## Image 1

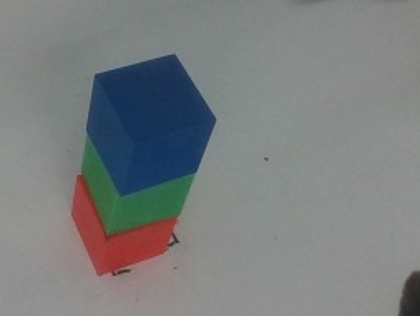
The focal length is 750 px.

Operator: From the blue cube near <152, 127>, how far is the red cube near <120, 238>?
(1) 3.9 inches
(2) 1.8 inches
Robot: 1
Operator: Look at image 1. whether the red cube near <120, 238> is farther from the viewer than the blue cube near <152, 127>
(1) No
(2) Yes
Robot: 2
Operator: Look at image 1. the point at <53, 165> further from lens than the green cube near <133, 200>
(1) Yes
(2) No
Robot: 1
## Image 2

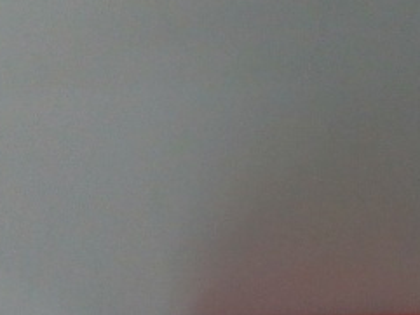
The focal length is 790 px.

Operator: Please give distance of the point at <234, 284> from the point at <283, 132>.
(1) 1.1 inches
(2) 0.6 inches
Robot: 1
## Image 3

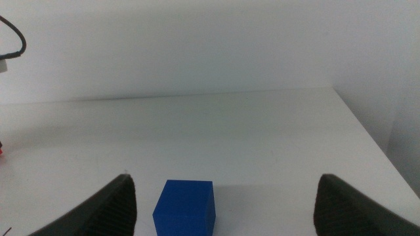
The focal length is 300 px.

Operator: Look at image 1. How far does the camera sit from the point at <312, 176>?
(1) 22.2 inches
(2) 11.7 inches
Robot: 1
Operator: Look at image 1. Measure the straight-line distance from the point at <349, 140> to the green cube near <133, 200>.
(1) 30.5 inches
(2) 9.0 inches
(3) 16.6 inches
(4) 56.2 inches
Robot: 2
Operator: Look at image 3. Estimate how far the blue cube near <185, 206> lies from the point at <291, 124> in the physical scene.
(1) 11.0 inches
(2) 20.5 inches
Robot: 1
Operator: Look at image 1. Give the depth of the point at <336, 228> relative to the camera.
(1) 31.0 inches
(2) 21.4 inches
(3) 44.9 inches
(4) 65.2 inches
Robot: 2
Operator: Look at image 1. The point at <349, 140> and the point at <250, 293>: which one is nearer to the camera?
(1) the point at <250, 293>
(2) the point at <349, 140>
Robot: 1
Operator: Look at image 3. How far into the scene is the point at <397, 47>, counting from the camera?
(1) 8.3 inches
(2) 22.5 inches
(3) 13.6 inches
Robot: 2
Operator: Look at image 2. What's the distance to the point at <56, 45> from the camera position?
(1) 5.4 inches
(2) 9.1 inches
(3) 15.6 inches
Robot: 1
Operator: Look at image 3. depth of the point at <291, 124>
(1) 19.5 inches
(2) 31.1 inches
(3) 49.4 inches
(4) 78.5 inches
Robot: 1
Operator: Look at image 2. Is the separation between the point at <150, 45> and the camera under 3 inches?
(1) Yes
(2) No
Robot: 2
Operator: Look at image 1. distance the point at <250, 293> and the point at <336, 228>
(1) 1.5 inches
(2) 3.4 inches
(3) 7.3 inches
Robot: 2
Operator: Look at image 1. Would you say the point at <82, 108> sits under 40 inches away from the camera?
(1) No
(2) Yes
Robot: 2
